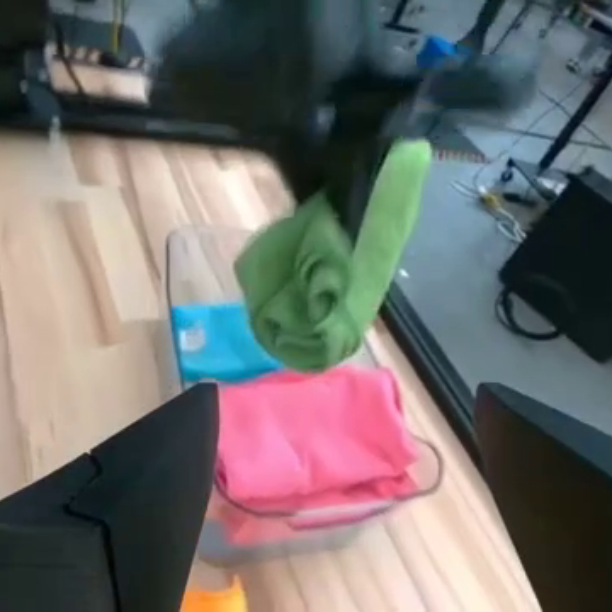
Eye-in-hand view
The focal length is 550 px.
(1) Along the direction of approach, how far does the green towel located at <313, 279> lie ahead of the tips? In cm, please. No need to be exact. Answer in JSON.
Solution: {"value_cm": 17}
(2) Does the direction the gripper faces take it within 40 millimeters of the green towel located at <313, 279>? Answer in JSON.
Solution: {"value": true}
